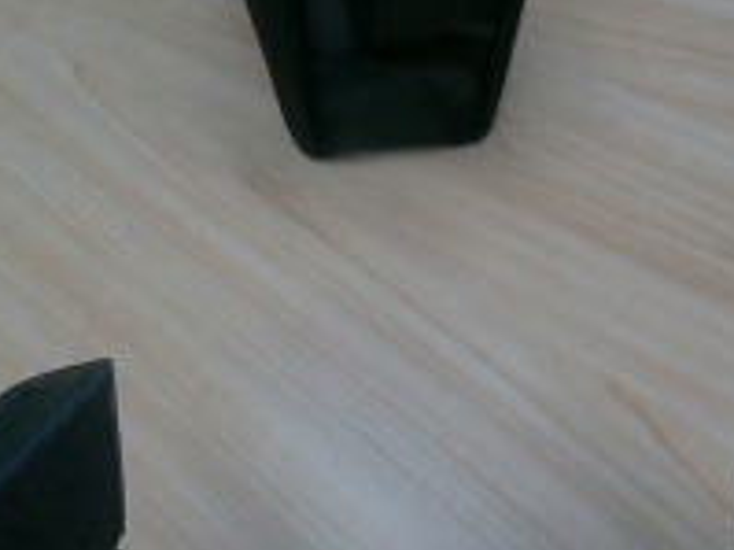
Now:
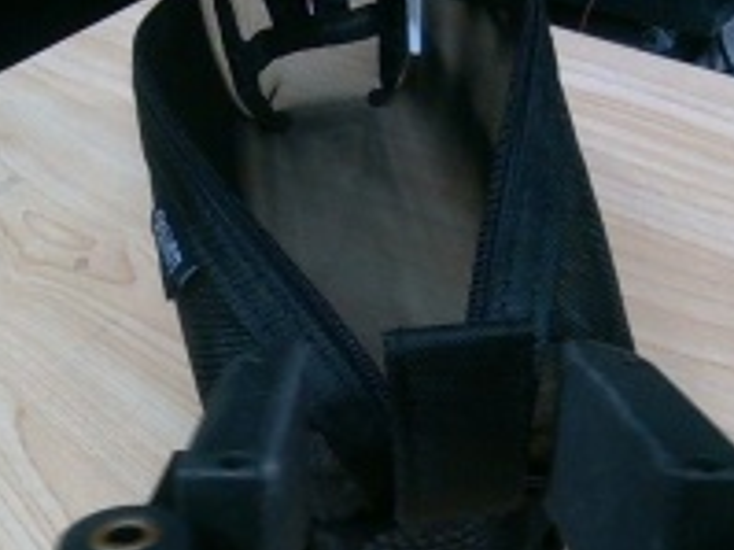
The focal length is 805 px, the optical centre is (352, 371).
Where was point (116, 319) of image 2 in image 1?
[150, 16]
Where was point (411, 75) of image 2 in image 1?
out of view
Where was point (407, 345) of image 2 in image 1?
out of view
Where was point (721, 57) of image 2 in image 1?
hidden
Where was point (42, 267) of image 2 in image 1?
out of view
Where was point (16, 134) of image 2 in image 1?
out of view
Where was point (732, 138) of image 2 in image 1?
out of view
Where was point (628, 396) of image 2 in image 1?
on the gripper
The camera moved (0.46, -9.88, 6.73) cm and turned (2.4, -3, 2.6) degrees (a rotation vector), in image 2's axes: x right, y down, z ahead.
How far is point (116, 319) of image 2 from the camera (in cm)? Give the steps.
Match in image 1: (150, 16)
Lens distortion: small
Without the rotation = (150, 16) rotated by (-2.4, 3, -2.6) degrees = (183, 68)
Shift in y = 68 - 319 = -251 px
Pixels from centre = 68 - 371 = -303 px
Depth = (focal length * move down - pixels from centre * move ahead) / shift = (805 * (-9.88) - (-303) * 6.73) / (-251) = (-7953.4 - (-2039.19)) / (-251) = -5914.21 / (-251) = 23.6 cm
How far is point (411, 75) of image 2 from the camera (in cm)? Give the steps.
Match in image 1: out of view, so can't triangulate
Depth by eye ~ 27.1 cm
